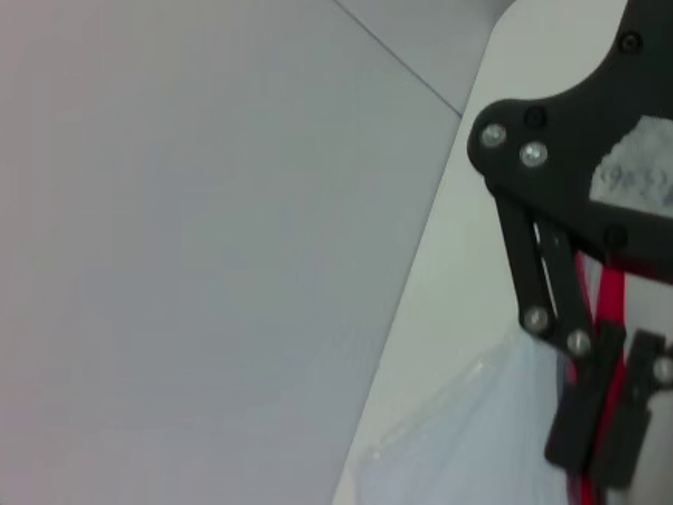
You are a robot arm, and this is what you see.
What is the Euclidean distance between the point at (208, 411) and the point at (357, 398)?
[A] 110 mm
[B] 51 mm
A
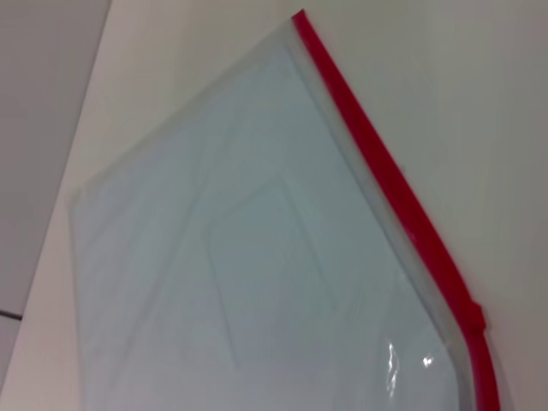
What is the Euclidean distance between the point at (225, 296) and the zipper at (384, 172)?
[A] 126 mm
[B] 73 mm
A
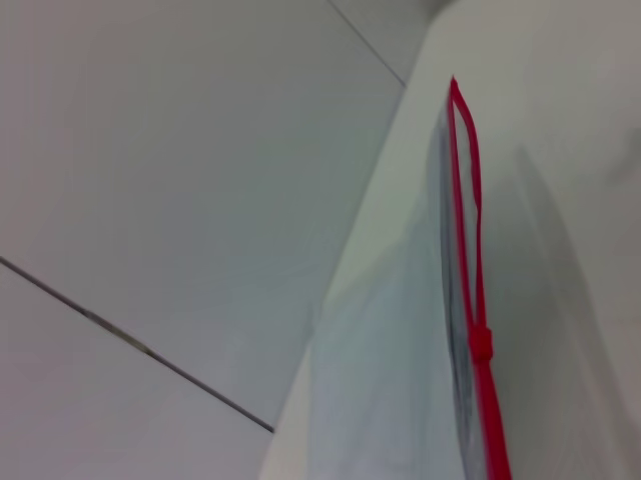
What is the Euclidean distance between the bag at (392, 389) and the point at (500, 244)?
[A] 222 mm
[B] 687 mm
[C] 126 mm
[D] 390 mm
C
